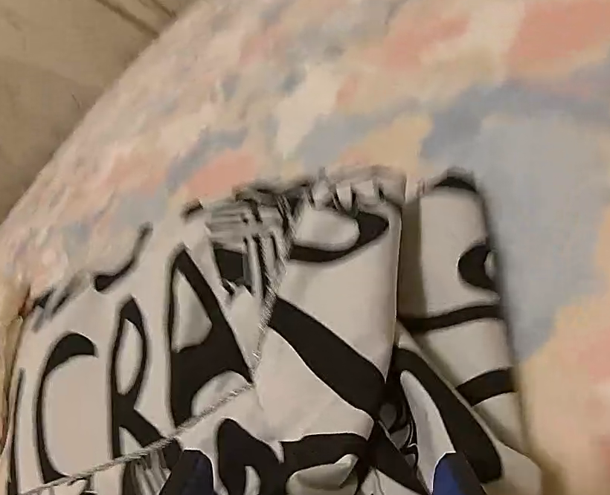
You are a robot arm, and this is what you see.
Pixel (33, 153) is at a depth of 54.6 inches.
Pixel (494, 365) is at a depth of 6.7 inches.
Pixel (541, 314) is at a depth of 7.6 inches.
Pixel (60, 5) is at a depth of 43.3 inches.
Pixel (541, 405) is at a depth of 6.7 inches.
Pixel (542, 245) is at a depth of 8.3 inches.
